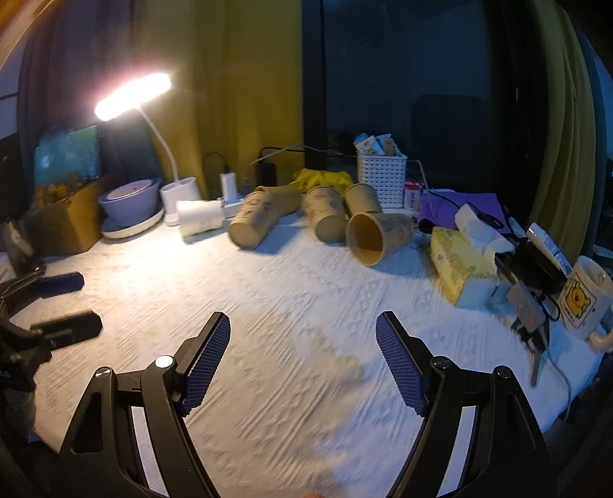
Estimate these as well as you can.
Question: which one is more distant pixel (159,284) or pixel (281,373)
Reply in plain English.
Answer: That would be pixel (159,284).

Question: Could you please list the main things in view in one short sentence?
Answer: In view are a lit desk lamp, several brown paper cups, a white basket, a tissue pack, a mug, a blue pot, curtains and black gripper fingers.

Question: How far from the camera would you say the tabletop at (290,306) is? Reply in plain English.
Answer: About 10.3 inches.

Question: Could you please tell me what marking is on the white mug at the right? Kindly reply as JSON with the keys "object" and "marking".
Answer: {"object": "white mug", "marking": "a yellow cartoon bear"}

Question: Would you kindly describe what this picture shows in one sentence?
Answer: A robot gripper's black fingers reach over a lamp-lit table with a white covering, where brown cups lie on their sides among assorted household items in front of a dark window and curtains.

